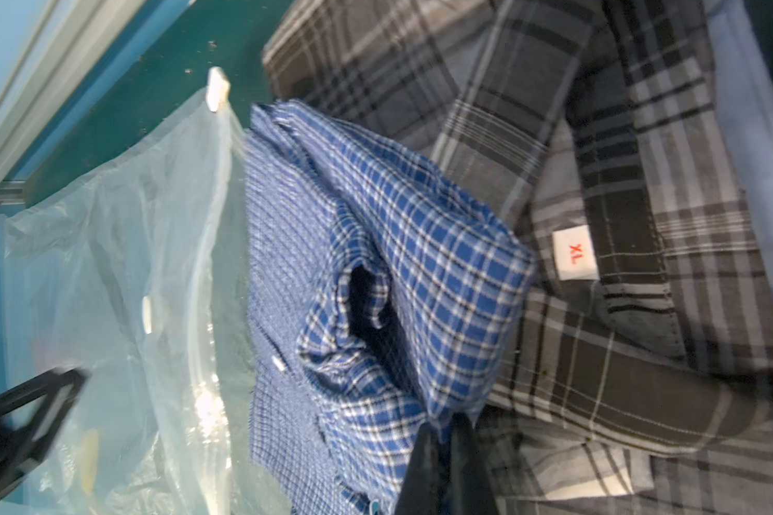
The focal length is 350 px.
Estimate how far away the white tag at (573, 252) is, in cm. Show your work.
True span ≈ 2.1 cm
Opposite edges: (569, 228), (579, 278)
Span in pixels = √((579 - 569)² + (278 - 228)²) = 51 px
Distance from the camera = focal length × true span / span in pixels = 350 × 2.1 / 51 = 14.4 cm
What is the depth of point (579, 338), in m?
0.136
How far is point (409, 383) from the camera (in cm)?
11.6
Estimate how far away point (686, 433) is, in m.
0.122
